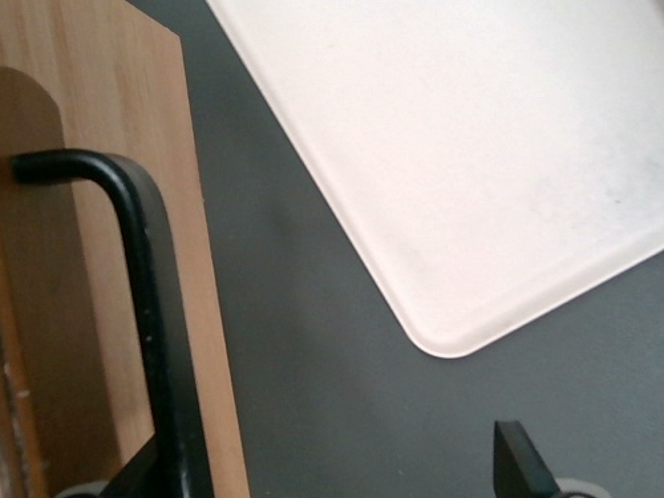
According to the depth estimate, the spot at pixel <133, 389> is 6.6in from the camera.
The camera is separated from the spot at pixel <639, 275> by 13.9in.
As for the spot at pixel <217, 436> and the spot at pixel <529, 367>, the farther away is the spot at pixel <529, 367>.
